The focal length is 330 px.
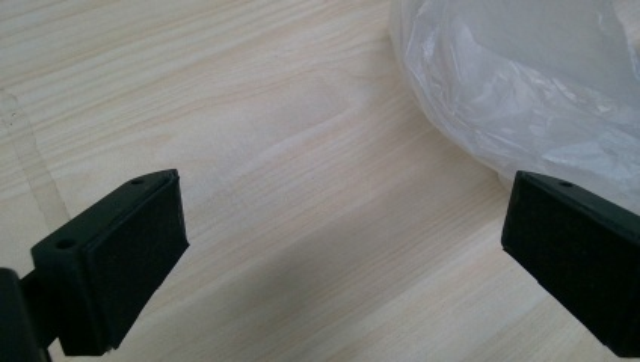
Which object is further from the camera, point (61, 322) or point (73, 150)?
point (73, 150)

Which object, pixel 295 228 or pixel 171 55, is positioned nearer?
pixel 295 228

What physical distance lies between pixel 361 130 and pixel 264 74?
2.27 inches

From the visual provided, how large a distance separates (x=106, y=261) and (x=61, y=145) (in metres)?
0.12

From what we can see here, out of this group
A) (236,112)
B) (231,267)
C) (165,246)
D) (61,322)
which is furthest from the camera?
(236,112)

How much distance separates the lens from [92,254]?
0.192 feet

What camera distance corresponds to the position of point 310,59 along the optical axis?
17.4cm

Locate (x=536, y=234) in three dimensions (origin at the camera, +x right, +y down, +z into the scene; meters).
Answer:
(0.053, 0.013, 0.080)

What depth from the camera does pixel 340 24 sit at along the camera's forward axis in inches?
7.15

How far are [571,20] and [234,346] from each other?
0.818ft

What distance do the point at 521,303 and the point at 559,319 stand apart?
18 millimetres

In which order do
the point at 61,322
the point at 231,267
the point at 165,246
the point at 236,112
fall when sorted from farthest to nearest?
the point at 236,112 → the point at 231,267 → the point at 165,246 → the point at 61,322

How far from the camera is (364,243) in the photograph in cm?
14.8

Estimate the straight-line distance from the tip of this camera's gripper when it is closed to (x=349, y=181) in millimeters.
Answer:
44

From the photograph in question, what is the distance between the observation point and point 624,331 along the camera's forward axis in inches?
2.52

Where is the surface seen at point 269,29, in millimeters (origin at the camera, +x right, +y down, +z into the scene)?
(-27, -82, 177)

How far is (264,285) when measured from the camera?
13.9 cm

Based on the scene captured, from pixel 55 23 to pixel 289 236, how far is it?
0.536 ft

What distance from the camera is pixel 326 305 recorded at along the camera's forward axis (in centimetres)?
13.9

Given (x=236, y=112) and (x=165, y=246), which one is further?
(x=236, y=112)

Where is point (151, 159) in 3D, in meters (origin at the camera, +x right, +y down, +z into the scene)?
(-0.078, -0.010, 0.151)

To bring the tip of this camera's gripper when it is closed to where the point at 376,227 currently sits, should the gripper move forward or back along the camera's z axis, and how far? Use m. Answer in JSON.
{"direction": "forward", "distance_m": 0.039}

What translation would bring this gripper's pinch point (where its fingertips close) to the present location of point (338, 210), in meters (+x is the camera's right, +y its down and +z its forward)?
(-0.001, 0.011, 0.040)

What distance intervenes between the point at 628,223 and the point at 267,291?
0.12 metres

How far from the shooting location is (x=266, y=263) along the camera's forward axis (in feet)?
0.47

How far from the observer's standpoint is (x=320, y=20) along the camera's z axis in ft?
0.59

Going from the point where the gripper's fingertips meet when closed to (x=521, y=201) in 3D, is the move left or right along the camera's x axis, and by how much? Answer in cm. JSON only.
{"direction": "right", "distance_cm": 4.2}
